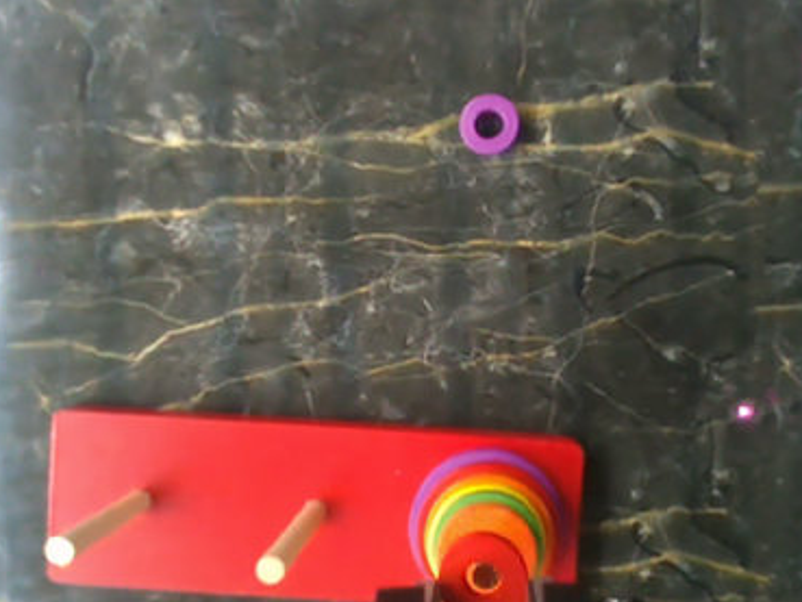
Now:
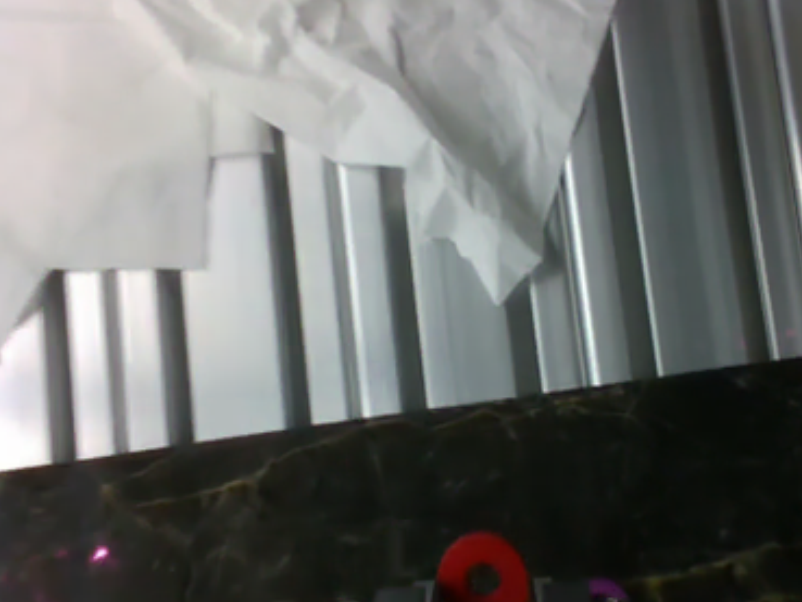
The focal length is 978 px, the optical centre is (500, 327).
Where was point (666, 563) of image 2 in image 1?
[558, 92]
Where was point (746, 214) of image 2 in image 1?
out of view
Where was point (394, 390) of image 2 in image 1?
out of view
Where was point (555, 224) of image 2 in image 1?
out of view
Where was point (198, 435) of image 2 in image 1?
out of view
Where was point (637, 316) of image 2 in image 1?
out of view
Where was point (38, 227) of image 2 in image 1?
out of view
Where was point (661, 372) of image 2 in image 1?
out of view
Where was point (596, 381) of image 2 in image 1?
out of view
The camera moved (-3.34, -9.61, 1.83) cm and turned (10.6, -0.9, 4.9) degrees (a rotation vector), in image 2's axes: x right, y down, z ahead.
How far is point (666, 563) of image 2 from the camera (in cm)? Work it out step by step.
Match in image 1: (558, 92)
Lens distortion: small
Without the rotation = (558, 92) rotated by (-10.6, 0.9, -4.9) degrees = (560, 272)
Disparity in y = 272 − 563 = -291 px
Pixels from centre = 272 − 327 = -55 px
Depth = (focal length × move down − pixels from centre × move ahead) ÷ disparity = (978 × (-9.61) − (-55) × 1.83) ÷ (-291) = (-9398.58 − (-100.65)) ÷ (-291) = -9297.93 ÷ (-291) = 32.0 cm
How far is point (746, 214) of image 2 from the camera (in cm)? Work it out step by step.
Match in image 1: out of view, so can't triangulate
Depth ≈ 33.7 cm
